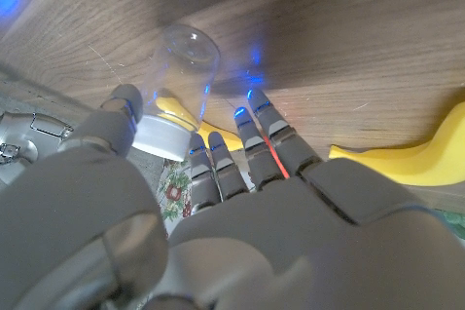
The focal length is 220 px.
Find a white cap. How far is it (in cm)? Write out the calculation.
Position in the image: (162, 138)
Edge pixels: (156, 154), (167, 120)
Span in pixels = sqrt((167 - 156)^2 + (154 - 120)^2) = 36 px
Physical span ≈ 2.0 cm
Distance = focal length * physical span / span in pixels = 220 * 2.0 / 36 = 12.2 cm
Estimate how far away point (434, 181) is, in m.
0.190
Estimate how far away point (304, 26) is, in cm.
12.0
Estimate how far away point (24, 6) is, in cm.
18.0
